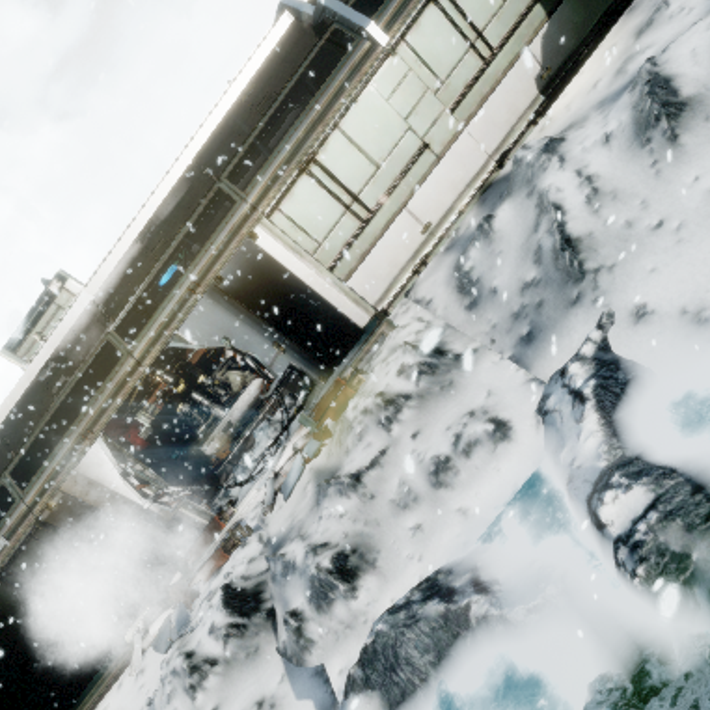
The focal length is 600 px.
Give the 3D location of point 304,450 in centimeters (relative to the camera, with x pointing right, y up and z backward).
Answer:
(-86, -173, -1067)

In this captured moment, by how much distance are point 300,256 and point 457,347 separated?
3816 millimetres

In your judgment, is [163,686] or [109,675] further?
[109,675]

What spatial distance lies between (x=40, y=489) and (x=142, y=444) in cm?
985

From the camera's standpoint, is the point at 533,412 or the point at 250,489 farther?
the point at 250,489

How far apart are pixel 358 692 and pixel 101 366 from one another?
45.4 feet

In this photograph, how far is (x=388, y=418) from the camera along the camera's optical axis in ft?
29.1

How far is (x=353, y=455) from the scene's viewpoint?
9.09 metres

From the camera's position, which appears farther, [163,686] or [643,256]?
[163,686]

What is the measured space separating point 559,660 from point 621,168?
659 cm

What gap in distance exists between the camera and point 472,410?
8.12 metres

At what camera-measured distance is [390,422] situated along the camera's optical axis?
887 cm

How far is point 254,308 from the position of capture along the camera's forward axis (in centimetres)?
1186

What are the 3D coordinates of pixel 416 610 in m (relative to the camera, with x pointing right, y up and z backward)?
(0.69, -2.91, -6.40)

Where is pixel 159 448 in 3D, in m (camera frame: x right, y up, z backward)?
(-6.79, -3.44, -21.92)

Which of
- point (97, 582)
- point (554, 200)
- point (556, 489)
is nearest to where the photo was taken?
point (556, 489)

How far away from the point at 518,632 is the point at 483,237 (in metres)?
6.52

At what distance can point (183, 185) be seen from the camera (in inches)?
539

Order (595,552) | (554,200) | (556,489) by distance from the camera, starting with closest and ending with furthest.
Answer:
(595,552), (556,489), (554,200)

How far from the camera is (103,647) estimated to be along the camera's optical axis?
12.5 meters

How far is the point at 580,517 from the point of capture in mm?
5822

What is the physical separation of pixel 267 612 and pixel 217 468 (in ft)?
27.9

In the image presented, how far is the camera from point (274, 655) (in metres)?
8.29
